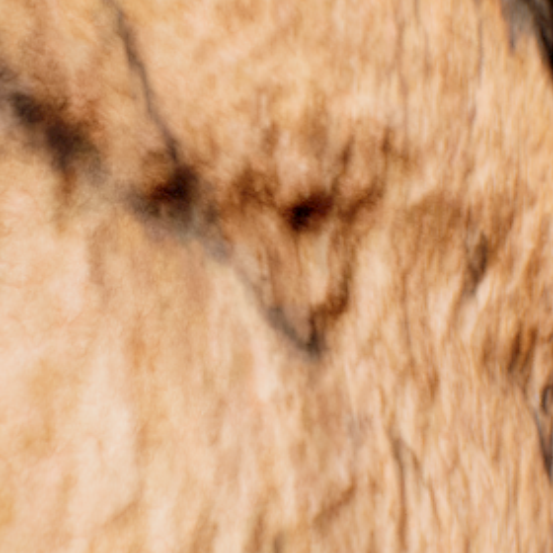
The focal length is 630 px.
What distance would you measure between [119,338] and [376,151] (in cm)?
251

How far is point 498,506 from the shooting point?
18.5 feet

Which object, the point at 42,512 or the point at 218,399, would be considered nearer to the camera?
the point at 42,512

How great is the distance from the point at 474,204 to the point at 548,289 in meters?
2.14

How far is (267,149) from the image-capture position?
3.34 m

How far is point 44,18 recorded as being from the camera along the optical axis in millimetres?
2124

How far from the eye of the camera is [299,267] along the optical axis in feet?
11.4

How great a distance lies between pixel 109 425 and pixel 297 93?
2113mm

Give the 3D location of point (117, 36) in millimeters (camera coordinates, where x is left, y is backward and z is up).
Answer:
(659, -2456, 997)

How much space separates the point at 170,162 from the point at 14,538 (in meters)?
1.54

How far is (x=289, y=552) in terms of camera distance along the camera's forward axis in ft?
10.1

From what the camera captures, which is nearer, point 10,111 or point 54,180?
point 10,111

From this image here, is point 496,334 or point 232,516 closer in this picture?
point 232,516

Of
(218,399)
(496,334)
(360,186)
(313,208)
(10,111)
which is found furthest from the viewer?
(496,334)

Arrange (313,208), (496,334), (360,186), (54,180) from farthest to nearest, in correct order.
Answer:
1. (496,334)
2. (360,186)
3. (313,208)
4. (54,180)

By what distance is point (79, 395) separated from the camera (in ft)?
7.08

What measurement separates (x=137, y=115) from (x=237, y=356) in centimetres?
116

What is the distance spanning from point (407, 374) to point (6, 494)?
307 cm

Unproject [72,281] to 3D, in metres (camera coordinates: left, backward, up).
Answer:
(0.73, -2.16, -0.02)

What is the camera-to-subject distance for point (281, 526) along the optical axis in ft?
10.0

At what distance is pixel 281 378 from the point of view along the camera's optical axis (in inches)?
125

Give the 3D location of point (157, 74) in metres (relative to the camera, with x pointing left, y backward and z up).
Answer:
(0.53, -2.65, 0.89)

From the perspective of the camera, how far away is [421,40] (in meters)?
4.68
